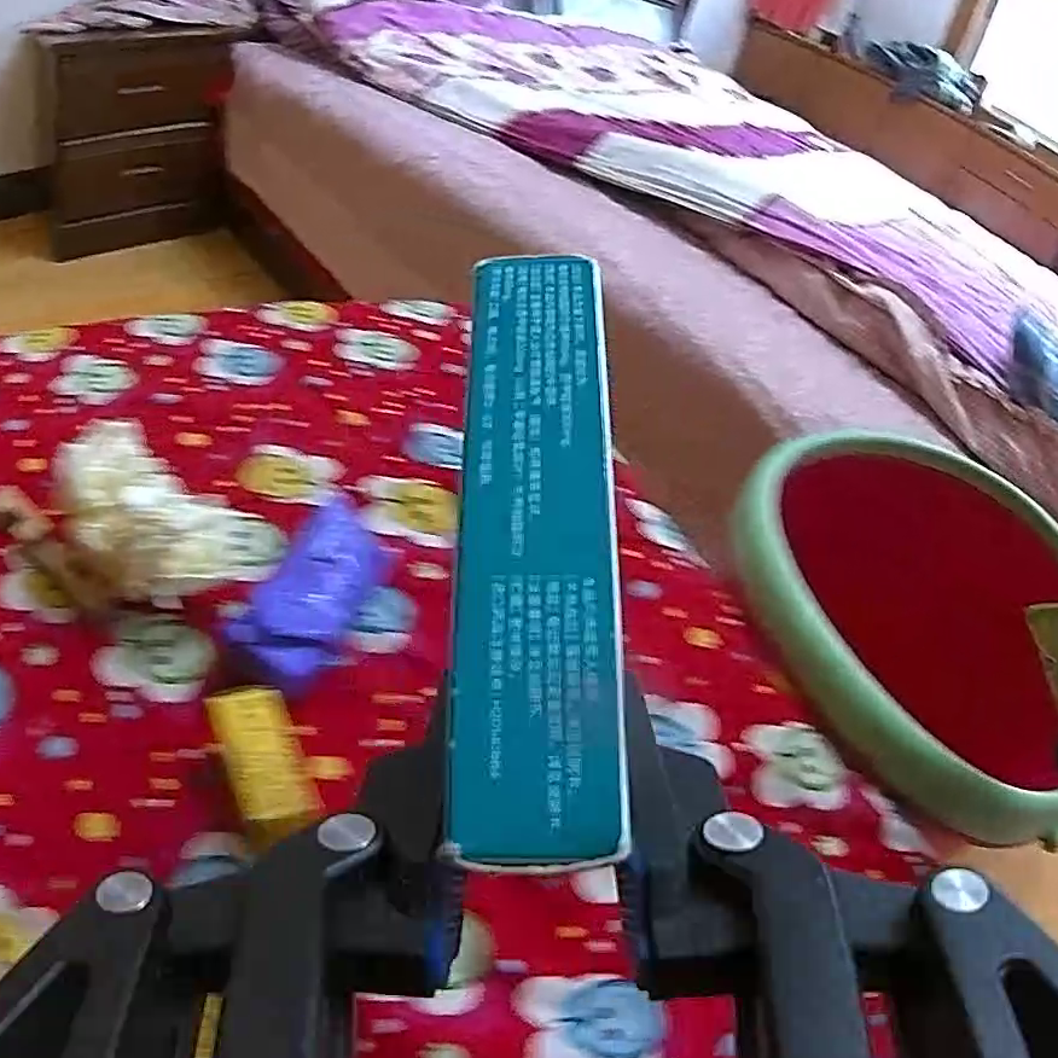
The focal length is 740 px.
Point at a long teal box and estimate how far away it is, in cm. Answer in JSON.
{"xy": [542, 550], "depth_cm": 8.7}
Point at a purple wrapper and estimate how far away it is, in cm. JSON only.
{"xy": [313, 604], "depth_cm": 22.2}
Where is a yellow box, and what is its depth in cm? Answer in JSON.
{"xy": [265, 761], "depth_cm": 17.5}
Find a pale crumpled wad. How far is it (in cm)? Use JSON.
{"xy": [126, 513], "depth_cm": 20.4}
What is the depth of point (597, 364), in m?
0.099
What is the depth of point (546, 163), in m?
1.072
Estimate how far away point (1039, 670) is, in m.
0.366
